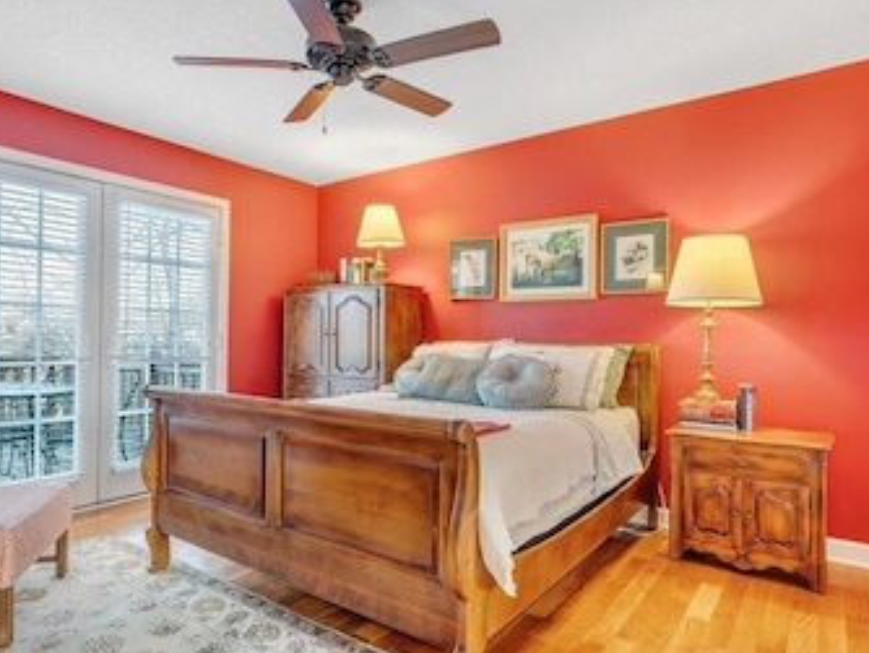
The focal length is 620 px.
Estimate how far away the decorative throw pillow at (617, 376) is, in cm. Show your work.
Edge pixels: (623, 345), (606, 408)
Real size ≈ 37.0 cm
Apparent size = √((623 - 606)² + (408 - 345)²) = 65 px
Distance = focal length · real size / apparent size = 620 · 37.0 / 65 = 352.9 cm
